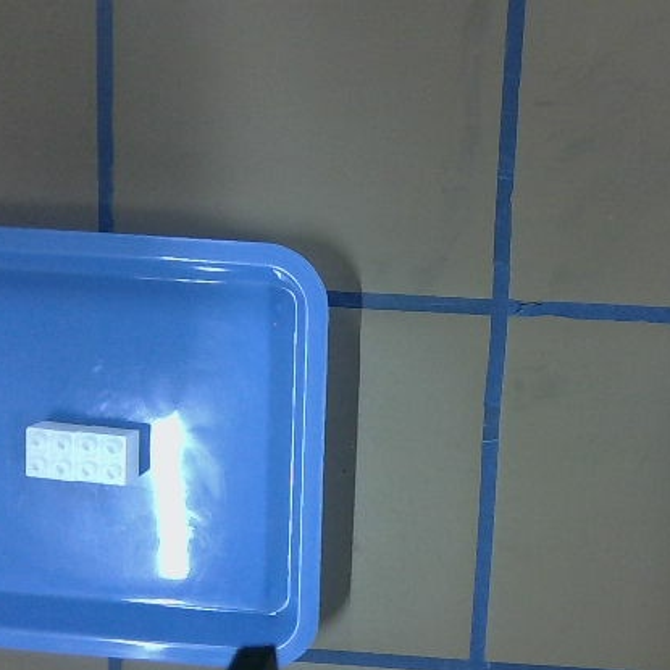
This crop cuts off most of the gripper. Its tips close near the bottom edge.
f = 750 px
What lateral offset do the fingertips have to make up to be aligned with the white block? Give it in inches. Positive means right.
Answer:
-10.0
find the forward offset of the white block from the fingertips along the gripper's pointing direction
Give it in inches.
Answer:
12.1
